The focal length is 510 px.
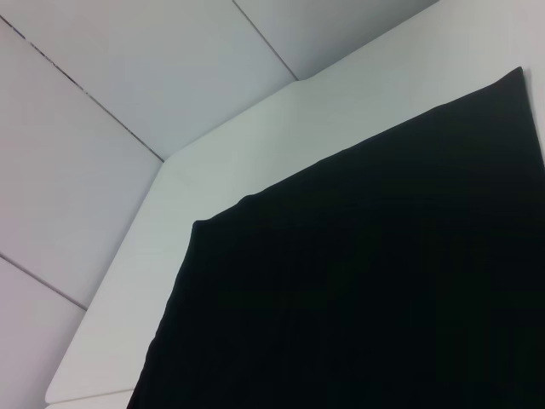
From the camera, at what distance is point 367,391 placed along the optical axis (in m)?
0.430

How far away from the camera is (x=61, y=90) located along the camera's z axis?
101.4 cm

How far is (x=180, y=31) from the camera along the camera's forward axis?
92.2 centimetres

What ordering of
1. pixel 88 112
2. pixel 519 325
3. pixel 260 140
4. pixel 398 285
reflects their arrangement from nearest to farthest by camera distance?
pixel 519 325 < pixel 398 285 < pixel 260 140 < pixel 88 112

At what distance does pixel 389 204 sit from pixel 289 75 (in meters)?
0.474

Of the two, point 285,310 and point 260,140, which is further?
point 260,140

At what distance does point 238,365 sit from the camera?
0.557 m

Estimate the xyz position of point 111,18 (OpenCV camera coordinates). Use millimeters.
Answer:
(-293, -333, 922)

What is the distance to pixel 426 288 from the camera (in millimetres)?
456

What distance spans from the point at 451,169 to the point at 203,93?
0.613m

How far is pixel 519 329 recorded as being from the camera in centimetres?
37.8

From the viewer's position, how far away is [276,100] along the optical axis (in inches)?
37.96

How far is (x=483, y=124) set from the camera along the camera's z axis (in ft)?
1.780

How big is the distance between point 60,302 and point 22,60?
17.84 inches

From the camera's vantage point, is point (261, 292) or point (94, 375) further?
point (94, 375)

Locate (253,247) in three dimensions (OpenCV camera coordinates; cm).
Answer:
(-3.2, 5.5, 68.6)

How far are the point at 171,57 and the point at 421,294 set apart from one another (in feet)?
2.296

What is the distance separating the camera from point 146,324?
755 mm

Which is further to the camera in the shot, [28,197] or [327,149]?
[28,197]

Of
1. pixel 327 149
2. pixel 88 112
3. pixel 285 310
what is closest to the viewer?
pixel 285 310

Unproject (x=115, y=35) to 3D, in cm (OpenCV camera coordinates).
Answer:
(-29.5, -31.1, 94.6)

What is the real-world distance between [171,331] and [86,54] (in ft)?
1.921

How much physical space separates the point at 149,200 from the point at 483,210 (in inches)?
29.58
